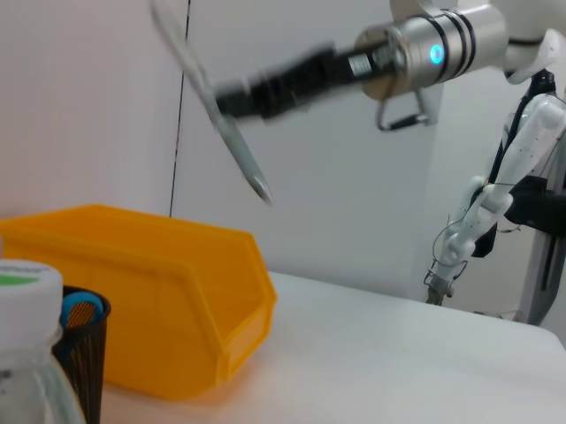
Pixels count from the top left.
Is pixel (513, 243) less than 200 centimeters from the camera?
No
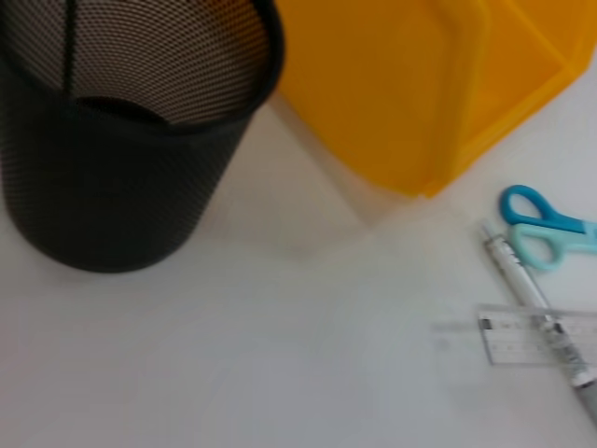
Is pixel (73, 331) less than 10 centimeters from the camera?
No
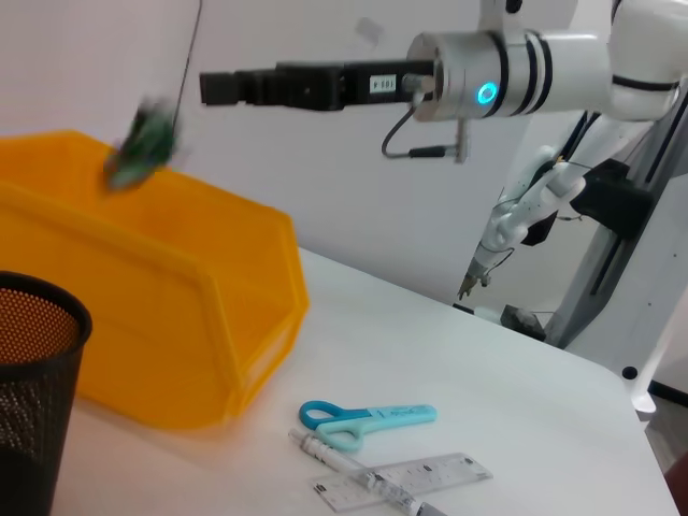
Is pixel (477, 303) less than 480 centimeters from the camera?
Yes
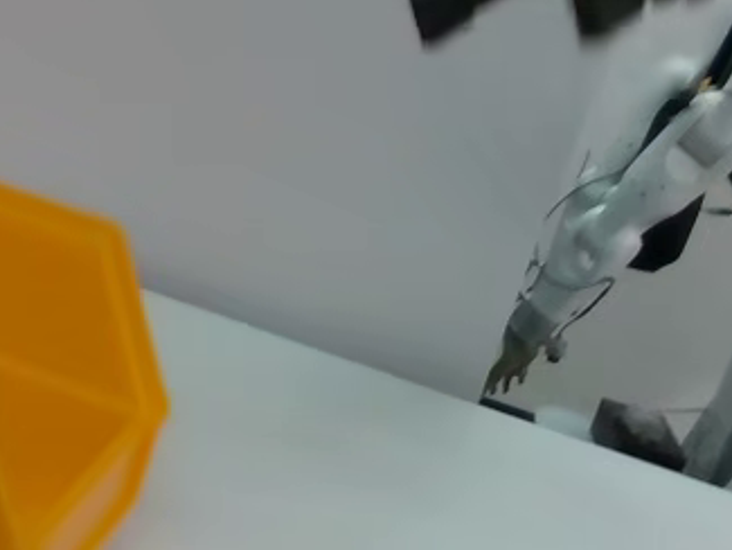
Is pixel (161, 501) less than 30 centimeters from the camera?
No
